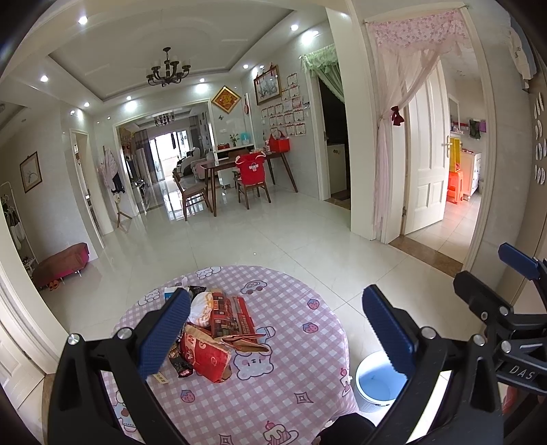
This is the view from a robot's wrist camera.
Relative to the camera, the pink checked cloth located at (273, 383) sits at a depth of 0.28 m.
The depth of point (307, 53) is 2.07 m.
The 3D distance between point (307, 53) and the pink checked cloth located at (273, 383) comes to 3.19 m.
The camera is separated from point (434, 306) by 1.02 m.
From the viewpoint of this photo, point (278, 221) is 2.52 m away.
